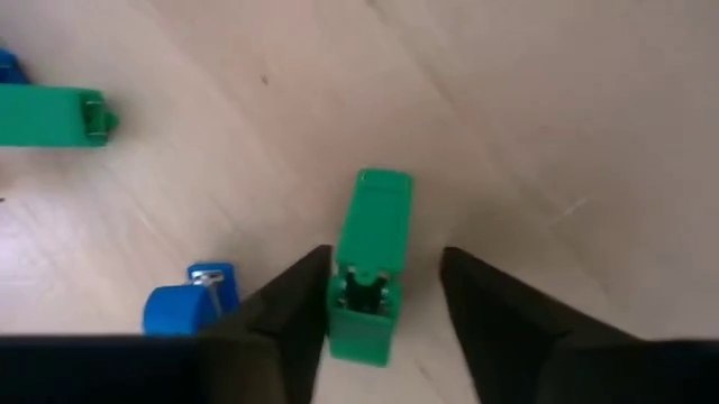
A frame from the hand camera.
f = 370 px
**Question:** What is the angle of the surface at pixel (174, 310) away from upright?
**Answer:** 72°

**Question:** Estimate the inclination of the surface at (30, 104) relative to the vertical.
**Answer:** 65°

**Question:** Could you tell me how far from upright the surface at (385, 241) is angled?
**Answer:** 41°

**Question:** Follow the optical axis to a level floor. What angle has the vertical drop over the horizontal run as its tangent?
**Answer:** 77°

